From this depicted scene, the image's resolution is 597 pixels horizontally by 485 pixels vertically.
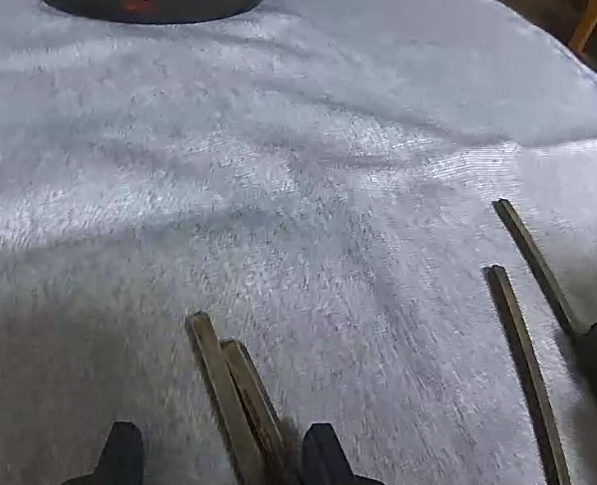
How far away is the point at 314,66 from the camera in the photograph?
259 mm

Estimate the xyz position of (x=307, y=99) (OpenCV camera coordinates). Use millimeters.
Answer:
(6, -69, 236)

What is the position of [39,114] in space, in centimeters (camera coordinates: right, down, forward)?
(-10.5, -5.7, 18.8)

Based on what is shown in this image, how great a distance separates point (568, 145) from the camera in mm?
293

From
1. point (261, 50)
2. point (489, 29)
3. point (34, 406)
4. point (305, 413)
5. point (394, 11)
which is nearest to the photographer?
point (34, 406)

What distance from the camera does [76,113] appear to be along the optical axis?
0.192m

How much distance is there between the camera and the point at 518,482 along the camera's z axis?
0.139 metres

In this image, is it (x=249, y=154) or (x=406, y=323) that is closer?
(x=406, y=323)

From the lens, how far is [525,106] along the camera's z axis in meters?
0.308

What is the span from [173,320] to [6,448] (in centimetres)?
6.1

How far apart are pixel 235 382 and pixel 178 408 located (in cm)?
1.8

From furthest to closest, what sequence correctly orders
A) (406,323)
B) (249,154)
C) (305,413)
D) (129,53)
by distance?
(129,53), (249,154), (406,323), (305,413)

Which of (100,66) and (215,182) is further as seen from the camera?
(100,66)

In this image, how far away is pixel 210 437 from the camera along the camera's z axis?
12.4 centimetres

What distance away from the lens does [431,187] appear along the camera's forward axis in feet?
0.709

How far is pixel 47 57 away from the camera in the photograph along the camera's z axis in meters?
0.217

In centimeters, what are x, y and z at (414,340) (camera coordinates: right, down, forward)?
(3.9, 3.1, 16.2)

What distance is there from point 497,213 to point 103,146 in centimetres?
17.1

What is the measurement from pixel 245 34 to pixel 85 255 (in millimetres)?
173

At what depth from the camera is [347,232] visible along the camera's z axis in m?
0.185

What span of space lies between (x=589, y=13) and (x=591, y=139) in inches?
81.91

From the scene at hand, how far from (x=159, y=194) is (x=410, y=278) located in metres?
0.094
